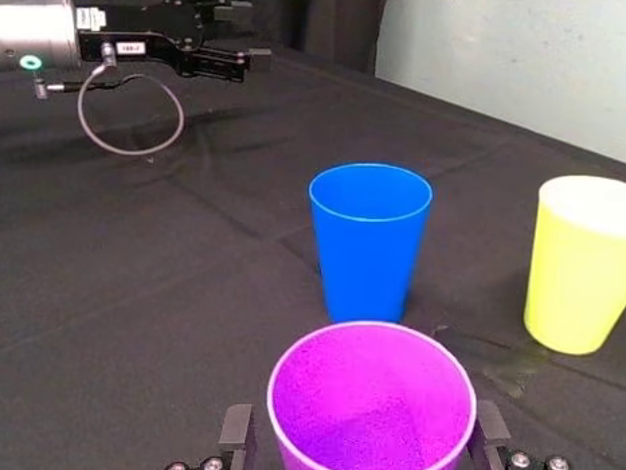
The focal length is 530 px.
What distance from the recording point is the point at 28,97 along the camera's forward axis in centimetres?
66.1

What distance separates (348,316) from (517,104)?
0.69m

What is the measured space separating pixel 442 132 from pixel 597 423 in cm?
37.2

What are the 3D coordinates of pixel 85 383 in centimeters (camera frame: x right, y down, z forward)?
(-11.7, 7.7, 27.3)

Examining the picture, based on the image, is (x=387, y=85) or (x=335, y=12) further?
(x=335, y=12)

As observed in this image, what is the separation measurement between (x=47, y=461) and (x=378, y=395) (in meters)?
0.15

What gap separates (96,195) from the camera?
44.7 centimetres

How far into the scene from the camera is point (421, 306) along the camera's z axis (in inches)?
12.59

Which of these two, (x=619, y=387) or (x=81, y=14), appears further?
(x=81, y=14)

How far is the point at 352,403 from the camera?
18.9 centimetres

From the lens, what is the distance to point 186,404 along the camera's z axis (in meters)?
0.26

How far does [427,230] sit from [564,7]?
552 millimetres

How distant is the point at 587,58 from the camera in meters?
0.74

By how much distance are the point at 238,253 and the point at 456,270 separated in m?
0.15

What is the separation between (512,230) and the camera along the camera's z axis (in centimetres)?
39.3

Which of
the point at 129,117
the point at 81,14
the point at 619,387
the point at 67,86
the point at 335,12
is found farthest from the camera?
the point at 335,12

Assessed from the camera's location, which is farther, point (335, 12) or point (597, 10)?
point (335, 12)

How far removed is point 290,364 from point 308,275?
0.585ft

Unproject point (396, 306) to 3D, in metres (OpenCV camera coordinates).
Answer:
(0.047, 0.040, 0.295)

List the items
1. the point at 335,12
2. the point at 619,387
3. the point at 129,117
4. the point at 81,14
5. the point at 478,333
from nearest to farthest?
1. the point at 619,387
2. the point at 478,333
3. the point at 81,14
4. the point at 129,117
5. the point at 335,12

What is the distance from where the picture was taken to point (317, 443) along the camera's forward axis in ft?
0.62

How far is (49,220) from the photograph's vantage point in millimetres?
411

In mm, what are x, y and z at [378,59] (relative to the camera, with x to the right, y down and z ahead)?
(135, -361, 1097)
